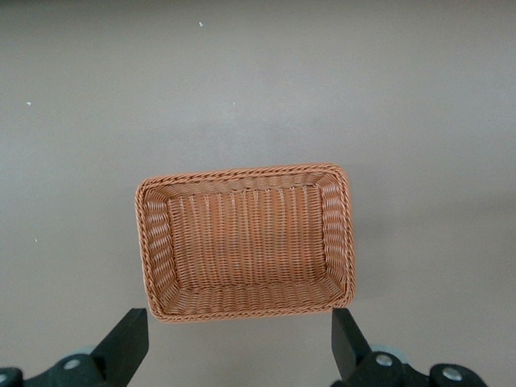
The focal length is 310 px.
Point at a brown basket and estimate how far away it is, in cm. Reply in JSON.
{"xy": [253, 242], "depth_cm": 55.9}
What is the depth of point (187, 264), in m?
0.562
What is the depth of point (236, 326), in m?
0.580
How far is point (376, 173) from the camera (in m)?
0.557
